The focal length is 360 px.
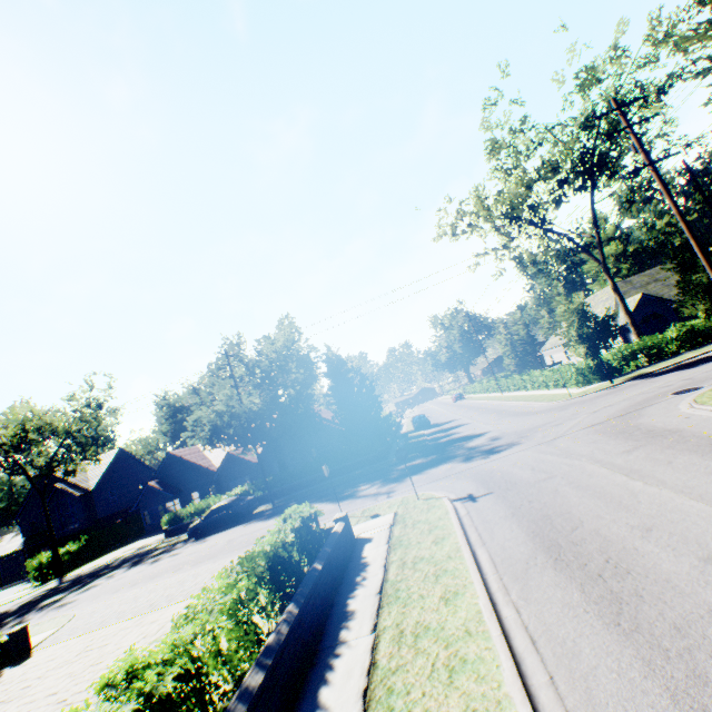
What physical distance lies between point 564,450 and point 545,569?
25.7 feet

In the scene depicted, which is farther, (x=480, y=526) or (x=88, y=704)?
(x=480, y=526)

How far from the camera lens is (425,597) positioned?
6.87 meters

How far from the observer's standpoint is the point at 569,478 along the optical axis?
10.3 meters

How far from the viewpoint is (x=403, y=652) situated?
5.61m

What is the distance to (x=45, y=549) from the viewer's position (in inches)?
1731

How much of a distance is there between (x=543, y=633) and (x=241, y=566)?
592 centimetres

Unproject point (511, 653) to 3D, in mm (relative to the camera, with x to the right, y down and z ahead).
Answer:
(2146, 4114, 4922)

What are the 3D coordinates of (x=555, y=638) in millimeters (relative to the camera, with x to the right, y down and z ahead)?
(2772, 3915, 4941)

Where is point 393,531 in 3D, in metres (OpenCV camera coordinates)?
(1.17, 5.50, 11.17)

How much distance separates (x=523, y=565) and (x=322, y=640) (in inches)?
163

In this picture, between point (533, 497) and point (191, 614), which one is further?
point (533, 497)

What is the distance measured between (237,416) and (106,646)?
64.2 feet

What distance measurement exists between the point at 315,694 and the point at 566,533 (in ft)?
18.5

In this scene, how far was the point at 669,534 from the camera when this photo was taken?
620 cm

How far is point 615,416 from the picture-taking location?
593 inches

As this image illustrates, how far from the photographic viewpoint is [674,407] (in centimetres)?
1323

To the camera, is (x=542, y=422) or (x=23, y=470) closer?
(x=542, y=422)

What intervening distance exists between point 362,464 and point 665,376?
19.8m

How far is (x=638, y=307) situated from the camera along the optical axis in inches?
1344

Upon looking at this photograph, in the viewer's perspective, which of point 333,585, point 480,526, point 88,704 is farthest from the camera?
point 480,526

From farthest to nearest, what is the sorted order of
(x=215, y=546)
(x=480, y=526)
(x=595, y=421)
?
(x=215, y=546) > (x=595, y=421) > (x=480, y=526)

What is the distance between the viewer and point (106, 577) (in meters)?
22.3
